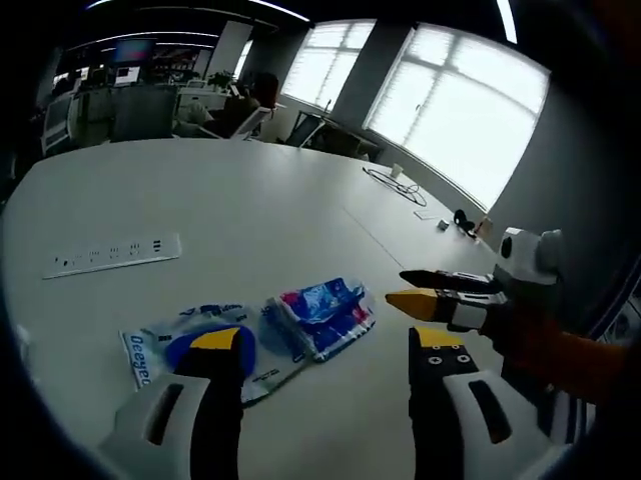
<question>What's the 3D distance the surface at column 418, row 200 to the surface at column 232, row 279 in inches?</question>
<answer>45 inches</answer>
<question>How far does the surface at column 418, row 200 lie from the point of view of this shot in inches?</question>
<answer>46 inches</answer>
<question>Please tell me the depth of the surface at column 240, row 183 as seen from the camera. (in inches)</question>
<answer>20 inches</answer>
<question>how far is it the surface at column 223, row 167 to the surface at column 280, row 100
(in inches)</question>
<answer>157 inches</answer>
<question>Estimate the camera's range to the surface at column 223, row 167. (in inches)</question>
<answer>22 inches</answer>
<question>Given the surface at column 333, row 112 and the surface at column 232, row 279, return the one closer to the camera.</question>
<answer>the surface at column 232, row 279</answer>
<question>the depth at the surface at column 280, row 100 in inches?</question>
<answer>139 inches</answer>
